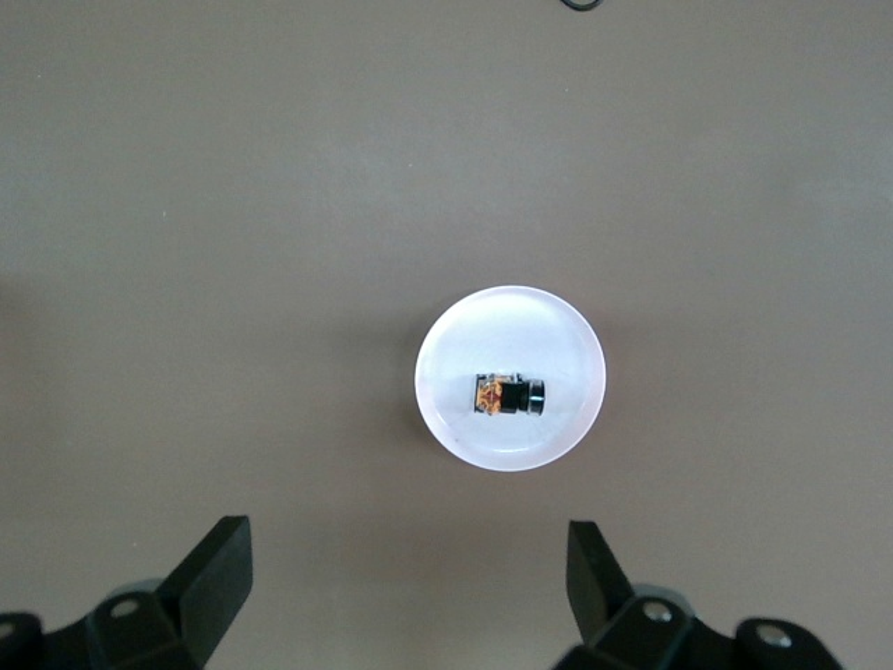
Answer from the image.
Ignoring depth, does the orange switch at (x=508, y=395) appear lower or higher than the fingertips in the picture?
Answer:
Higher
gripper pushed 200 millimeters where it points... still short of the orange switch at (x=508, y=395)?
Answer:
Yes
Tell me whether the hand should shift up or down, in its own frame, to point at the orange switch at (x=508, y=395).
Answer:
Down
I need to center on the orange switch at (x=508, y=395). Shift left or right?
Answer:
Right
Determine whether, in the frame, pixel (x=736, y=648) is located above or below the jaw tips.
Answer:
Below
